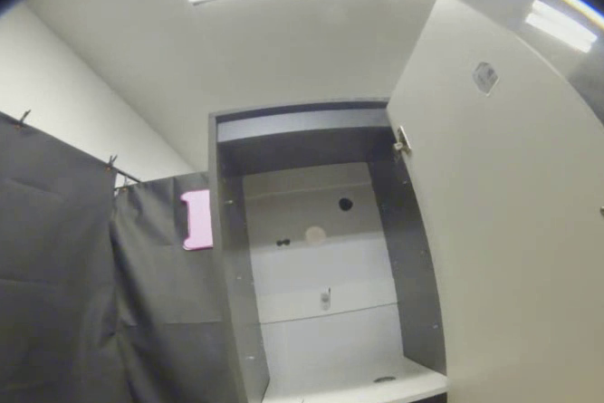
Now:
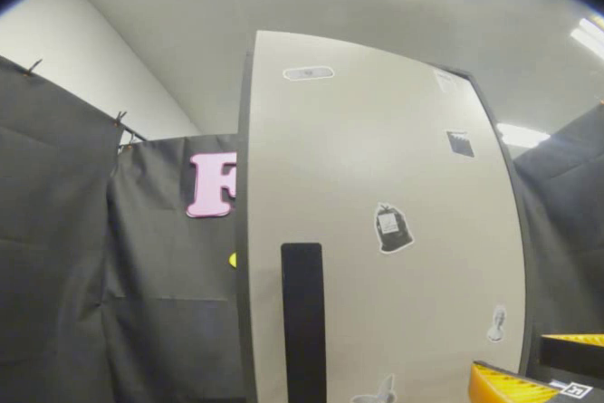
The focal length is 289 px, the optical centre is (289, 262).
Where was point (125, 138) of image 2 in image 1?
[119, 180]
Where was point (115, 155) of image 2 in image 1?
[112, 198]
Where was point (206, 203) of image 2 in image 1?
[199, 236]
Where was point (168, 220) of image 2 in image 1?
[168, 255]
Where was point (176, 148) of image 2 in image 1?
[166, 187]
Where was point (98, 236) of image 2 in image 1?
[107, 273]
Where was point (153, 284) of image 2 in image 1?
[161, 312]
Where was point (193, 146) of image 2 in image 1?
[182, 184]
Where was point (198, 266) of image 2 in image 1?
[199, 293]
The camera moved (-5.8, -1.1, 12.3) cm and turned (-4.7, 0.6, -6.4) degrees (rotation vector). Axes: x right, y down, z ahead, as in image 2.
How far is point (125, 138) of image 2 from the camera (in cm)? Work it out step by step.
Match in image 1: (119, 180)
Lens distortion: too large to triangulate
Estimated depth ≈ 116.2 cm
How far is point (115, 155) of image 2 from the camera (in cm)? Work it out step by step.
Match in image 1: (112, 198)
Lens distortion: too large to triangulate
Estimated depth ≈ 106.3 cm
